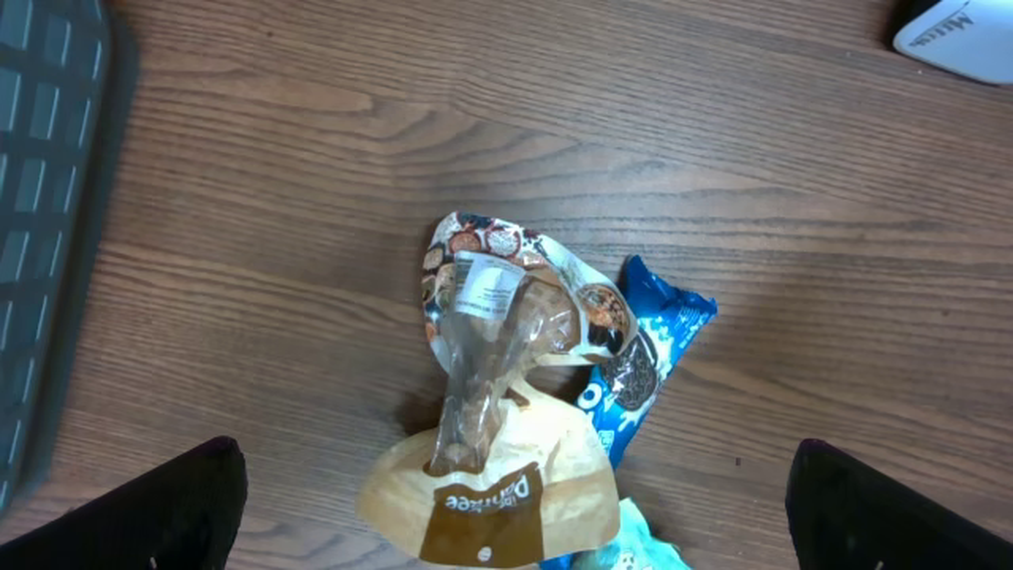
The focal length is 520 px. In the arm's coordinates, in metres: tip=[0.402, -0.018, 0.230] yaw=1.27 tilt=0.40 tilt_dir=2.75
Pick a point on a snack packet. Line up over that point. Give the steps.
Snack packet: at (486, 493)
Going straight down, the gripper lands at: (495, 328)
Gap right in the image ≈ -0.004 m
Gap up in the image ≈ -0.094 m
Image right, in the arm's axes = (cos(yaw), sin(yaw)) = (cos(1.27), sin(1.27)) = (0.296, 0.955)
Image up, in the arm's axes = (-sin(yaw), cos(yaw)) = (-0.955, 0.296)
Move = gap right × image right + gap up × image up = -0.004 × (0.296, 0.955) + (-0.094) × (-0.955, 0.296) = (0.089, -0.032) m
Target = tip + move = (0.402, -0.018) + (0.089, -0.032) = (0.491, -0.050) m
Distance to move = √(0.089² + (-0.032)²) = 0.095 m
Already lined up (within 0.02 m)? 0.095 ≥ 0.02, so no
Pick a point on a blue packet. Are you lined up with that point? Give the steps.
Blue packet: at (673, 311)
Going straight down, the gripper lands at: (495, 328)
Gap right in the image ≈ 0.103 m
Gap up in the image ≈ 0.008 m
Image right, in the arm's axes = (cos(yaw), sin(yaw)) = (cos(1.27), sin(1.27)) = (0.296, 0.955)
Image up, in the arm's axes = (-sin(yaw), cos(yaw)) = (-0.955, 0.296)
Move = gap right × image right + gap up × image up = 0.103 × (0.296, 0.955) + 0.008 × (-0.955, 0.296) = (0.023, 0.101) m
Target = tip + move = (0.402, -0.018) + (0.023, 0.101) = (0.425, 0.083) m
Distance to move = √(0.023² + 0.101²) = 0.104 m
Lined up (within 0.02 m)? 0.104 ≥ 0.02, so no
